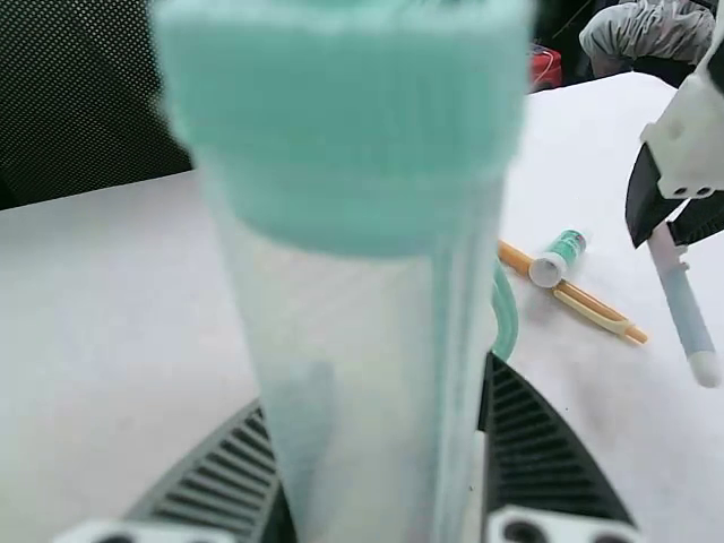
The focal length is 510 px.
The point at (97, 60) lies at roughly 18.9 in from the camera.
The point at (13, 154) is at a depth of 19.9 in.
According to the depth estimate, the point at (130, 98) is 20.2 in from the camera.
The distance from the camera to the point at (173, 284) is 14.1 in.
